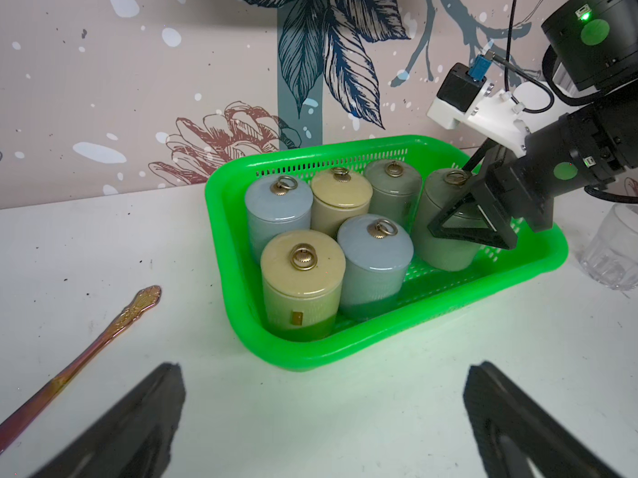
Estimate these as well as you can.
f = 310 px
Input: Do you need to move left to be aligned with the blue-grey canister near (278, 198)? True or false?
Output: True.
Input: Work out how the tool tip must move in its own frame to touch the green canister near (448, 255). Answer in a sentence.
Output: Go 5.6 in to the right, 4.9 in down and 9.0 in forward.
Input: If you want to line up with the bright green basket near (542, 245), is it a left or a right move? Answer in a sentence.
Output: The side of the gripper that the bright green basket is on is the right.
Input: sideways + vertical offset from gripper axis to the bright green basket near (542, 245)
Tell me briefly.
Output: It's 9.7 in to the right and 4.4 in down.
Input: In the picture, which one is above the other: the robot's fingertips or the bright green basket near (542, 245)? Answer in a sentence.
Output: In the picture, the bright green basket near (542, 245) is above the robot's fingertips.
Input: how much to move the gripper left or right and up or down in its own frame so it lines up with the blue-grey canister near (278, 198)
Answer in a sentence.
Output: Move the gripper 2.1 in to the left and 2.6 in down.
